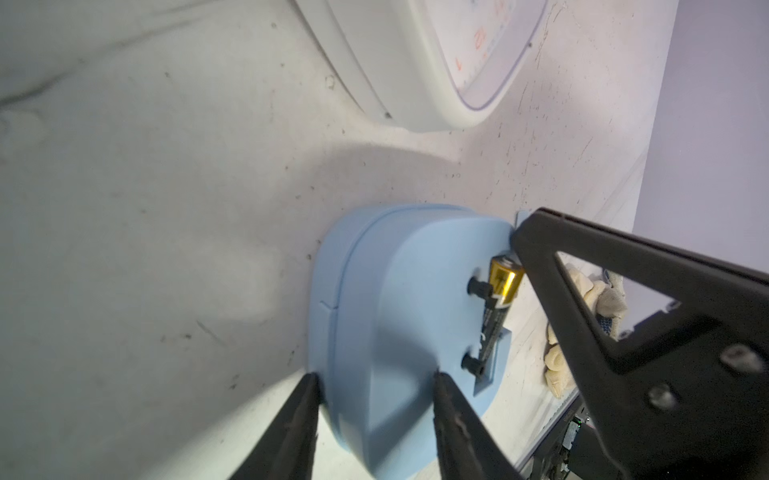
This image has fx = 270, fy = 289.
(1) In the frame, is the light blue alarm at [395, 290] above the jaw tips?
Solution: Yes.
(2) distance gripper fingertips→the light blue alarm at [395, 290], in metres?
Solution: Approximately 0.042 metres.
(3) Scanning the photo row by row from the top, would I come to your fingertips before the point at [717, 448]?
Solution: Yes.
